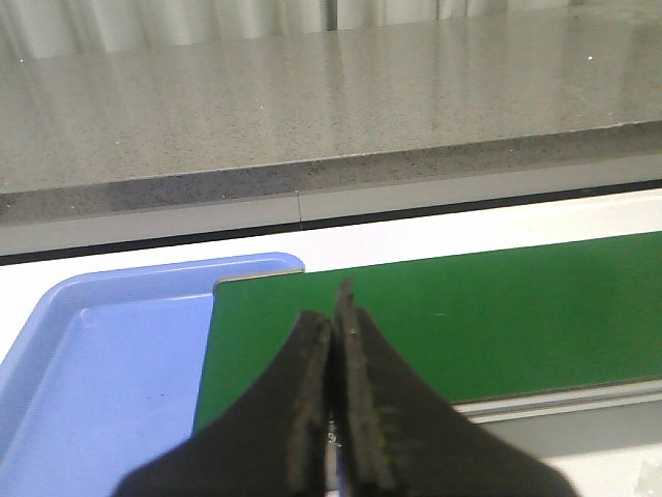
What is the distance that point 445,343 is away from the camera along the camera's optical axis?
362 mm

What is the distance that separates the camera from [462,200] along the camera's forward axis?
0.616 m

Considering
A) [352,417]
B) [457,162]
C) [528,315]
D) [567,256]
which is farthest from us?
[457,162]

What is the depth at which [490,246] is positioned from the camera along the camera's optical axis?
560mm

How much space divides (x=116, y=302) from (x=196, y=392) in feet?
0.506

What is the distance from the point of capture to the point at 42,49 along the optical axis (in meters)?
1.020

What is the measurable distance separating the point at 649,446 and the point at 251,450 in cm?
40.8

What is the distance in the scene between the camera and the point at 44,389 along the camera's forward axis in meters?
0.439

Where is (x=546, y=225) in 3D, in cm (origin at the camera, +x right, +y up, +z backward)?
(24.6, 0.3, -58.7)

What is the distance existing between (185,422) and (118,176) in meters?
0.288

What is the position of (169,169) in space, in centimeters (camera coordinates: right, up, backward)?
(-18.0, 6.5, -56.7)

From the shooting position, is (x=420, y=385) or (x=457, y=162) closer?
(x=420, y=385)

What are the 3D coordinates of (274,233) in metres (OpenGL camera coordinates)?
(-0.070, -0.007, -0.620)

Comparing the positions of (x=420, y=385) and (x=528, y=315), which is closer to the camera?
(x=420, y=385)

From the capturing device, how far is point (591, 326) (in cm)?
36.6

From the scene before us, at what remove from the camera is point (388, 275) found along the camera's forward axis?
427 millimetres

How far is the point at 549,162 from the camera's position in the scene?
595 millimetres

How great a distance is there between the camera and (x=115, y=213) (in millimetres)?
580

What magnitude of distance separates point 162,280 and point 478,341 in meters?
0.315

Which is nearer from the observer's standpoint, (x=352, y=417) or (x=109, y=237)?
(x=352, y=417)

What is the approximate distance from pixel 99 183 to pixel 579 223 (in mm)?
535

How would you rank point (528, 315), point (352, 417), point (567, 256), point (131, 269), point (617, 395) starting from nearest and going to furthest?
point (352, 417) → point (617, 395) → point (528, 315) → point (567, 256) → point (131, 269)

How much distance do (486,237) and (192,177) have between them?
0.334 m
